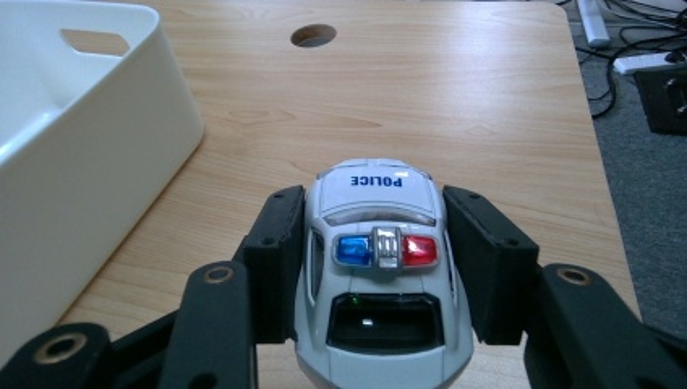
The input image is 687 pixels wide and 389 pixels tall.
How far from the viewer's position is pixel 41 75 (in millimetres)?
314

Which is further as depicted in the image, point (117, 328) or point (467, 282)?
point (117, 328)

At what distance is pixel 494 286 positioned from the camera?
0.236 feet

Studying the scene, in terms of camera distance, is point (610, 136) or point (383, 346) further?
point (610, 136)

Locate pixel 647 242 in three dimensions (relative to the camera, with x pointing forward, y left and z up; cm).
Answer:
(85.9, -74.9, -11.9)

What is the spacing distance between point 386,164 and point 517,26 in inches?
13.41

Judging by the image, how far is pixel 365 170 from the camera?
0.283ft

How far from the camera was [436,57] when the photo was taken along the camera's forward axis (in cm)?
32.6

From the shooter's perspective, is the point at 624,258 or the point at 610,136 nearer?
the point at 624,258

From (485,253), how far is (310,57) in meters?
0.318

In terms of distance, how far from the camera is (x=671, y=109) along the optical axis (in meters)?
1.097

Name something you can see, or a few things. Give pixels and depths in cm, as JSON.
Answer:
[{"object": "toy police car", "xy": [378, 268], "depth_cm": 7.5}]

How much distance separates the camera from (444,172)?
0.787 feet

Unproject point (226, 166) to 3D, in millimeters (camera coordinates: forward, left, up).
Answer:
(266, 88, 21)

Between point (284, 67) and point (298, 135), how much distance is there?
0.337ft

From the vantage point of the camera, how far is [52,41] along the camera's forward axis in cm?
28.7

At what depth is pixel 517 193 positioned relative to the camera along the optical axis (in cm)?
22.3

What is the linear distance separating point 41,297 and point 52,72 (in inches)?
9.09
